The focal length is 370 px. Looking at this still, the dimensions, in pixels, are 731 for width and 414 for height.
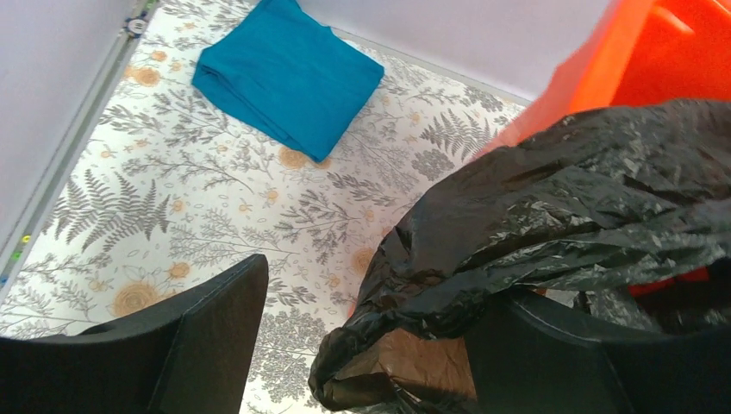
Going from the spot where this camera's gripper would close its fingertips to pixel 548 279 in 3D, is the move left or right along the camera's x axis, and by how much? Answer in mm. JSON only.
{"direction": "right", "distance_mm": 55}

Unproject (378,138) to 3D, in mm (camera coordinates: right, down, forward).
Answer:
(18, -113, 579)

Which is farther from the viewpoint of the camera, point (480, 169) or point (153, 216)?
point (153, 216)

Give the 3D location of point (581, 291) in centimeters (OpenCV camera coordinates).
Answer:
(7.1, 2.7, 12.1)

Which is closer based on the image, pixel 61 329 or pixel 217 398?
pixel 217 398

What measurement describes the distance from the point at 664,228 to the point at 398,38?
1.970 feet

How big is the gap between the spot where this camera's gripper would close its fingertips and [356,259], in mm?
361

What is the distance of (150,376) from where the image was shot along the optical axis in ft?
0.223

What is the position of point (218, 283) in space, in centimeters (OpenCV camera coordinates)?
(-4.4, 2.1, 10.9)

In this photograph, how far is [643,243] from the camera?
0.363ft

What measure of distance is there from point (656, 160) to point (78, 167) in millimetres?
546

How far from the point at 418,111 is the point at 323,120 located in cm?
17.3

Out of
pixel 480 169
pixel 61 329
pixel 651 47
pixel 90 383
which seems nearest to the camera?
pixel 90 383

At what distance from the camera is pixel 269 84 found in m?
0.529

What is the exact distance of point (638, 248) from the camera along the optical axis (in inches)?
4.30

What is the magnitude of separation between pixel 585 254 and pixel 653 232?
0.025 metres

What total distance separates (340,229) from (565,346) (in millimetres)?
452

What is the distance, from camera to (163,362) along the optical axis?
0.237ft

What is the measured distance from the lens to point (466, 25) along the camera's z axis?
58.7 cm

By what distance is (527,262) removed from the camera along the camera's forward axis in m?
0.106

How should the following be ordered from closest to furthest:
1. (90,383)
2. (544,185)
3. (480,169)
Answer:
(90,383), (544,185), (480,169)

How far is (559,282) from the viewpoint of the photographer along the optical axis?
0.349ft

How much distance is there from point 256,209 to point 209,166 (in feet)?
0.278

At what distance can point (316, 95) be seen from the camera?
54.6 centimetres

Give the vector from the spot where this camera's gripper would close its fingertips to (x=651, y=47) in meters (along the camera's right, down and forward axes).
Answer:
(0.207, -0.136, 0.115)

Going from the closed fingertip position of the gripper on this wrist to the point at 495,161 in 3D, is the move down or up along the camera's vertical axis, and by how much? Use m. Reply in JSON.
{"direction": "up", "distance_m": 0.037}
